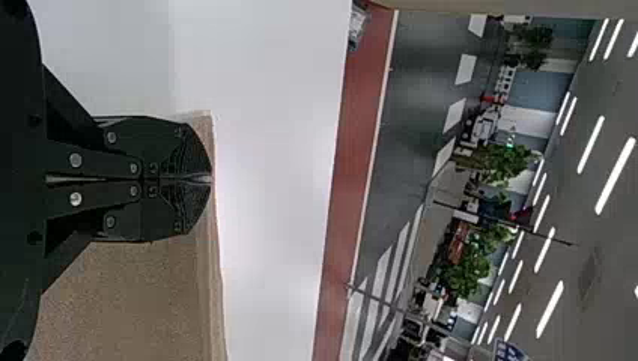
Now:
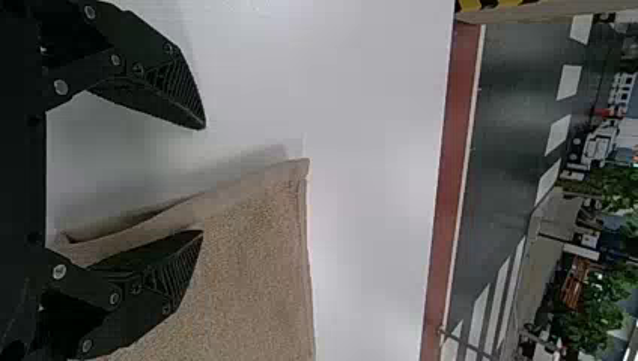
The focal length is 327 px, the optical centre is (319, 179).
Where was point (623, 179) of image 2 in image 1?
[499, 156]
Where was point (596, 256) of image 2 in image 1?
[476, 220]
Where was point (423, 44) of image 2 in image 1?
[325, 39]
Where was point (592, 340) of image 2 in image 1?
[467, 287]
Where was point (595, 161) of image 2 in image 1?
[480, 140]
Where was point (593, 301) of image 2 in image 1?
[470, 257]
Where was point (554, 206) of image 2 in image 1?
[448, 178]
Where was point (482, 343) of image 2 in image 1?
[383, 295]
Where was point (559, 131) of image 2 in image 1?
[455, 112]
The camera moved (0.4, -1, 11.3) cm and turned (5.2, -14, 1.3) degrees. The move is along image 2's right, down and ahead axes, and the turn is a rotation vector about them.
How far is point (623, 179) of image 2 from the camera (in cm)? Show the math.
Match in image 1: (499, 156)
Lens distortion: small
With the camera's turn undone = (499, 156) rotated by (-5.2, 14, -1.3) degrees = (621, 178)
Parallax in x = 621 − 623 = -2 px, too small to triangulate
Depth by eye ≈ 711.2 cm
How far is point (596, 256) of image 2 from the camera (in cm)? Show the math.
Match in image 1: (476, 220)
Lens distortion: small
With the camera's turn undone = (476, 220) rotated by (-5.2, 14, -1.3) degrees = (596, 255)
Parallax in y = 255 − 256 = -1 px, too small to triangulate
Depth by eye ≈ 994.6 cm
